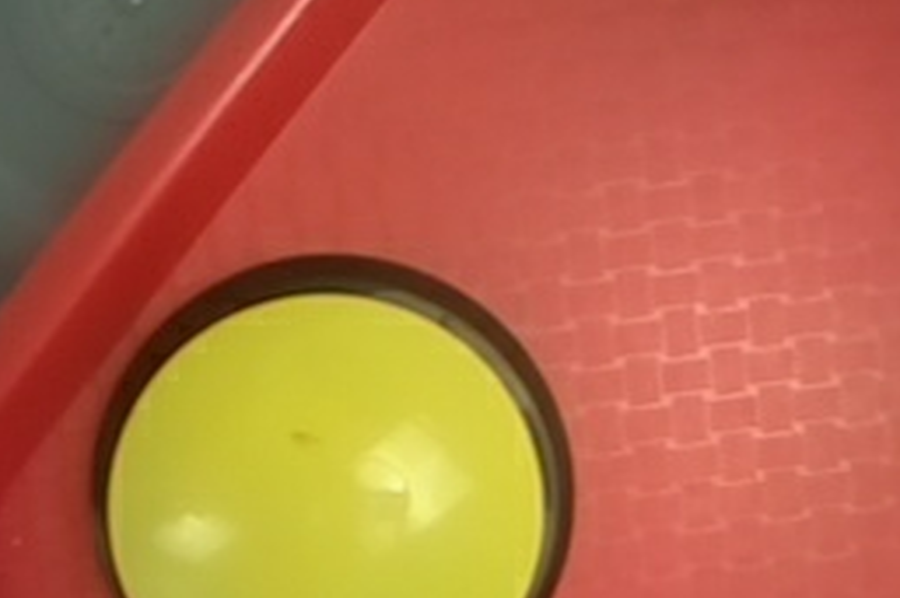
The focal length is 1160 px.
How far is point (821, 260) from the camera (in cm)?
21.6
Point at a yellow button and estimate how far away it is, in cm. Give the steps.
Location: (323, 508)
Edges: (96, 494), (569, 494)
Size in the image = 569 - 96 = 473 px
Real size ≈ 7.5 cm
Distance = focal length · real size / size in the image = 1160 · 7.5 / 473 = 18.4 cm
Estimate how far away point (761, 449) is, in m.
0.22
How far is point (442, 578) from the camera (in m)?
0.18
